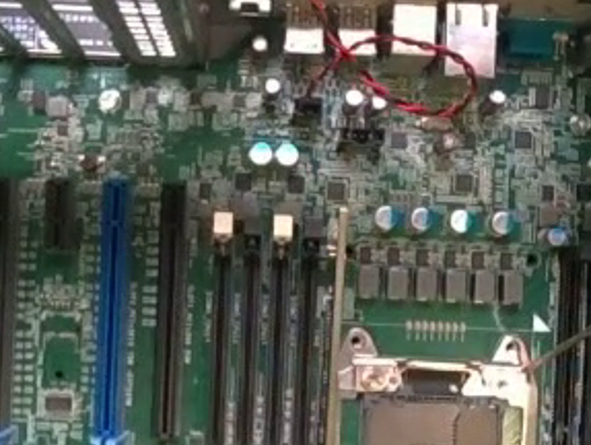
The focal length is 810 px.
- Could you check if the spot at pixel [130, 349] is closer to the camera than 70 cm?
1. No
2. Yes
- 2
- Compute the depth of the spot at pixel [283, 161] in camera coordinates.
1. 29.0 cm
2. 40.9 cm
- 1
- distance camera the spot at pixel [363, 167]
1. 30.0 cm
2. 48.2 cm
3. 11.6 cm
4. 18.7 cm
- 1
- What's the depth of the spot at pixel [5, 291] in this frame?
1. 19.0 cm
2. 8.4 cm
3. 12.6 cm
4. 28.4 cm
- 4
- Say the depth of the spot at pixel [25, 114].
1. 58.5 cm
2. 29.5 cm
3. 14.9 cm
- 2
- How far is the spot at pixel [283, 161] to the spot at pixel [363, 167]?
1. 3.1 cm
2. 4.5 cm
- 1
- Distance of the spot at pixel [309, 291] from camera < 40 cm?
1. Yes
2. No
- 1
